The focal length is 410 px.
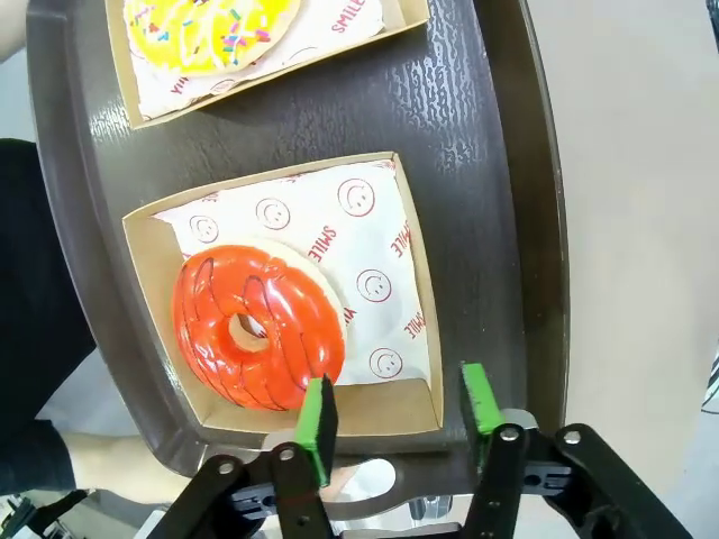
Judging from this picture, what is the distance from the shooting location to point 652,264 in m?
0.365

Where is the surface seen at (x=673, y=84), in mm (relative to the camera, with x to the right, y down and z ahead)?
(326, -197, 295)

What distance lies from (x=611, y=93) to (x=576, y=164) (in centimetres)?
8.5

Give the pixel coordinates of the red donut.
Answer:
(260, 326)

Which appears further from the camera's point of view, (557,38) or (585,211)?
(585,211)

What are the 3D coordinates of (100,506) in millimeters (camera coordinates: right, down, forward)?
(-2351, 2114, 2743)

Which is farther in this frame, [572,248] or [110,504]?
[110,504]

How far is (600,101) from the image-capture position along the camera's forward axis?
1.067 ft

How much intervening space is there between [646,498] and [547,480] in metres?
0.029

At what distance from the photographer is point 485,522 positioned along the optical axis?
6.7 cm

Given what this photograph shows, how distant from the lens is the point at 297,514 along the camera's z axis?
0.247 feet

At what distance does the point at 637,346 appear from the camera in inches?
15.69

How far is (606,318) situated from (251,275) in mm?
393

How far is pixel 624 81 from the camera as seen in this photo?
1.020 feet

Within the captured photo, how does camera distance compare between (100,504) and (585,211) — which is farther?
(100,504)

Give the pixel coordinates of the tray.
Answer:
(472, 101)

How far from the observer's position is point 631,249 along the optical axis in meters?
0.366

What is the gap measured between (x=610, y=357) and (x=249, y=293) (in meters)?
0.424

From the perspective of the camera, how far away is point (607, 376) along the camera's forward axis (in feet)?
1.376
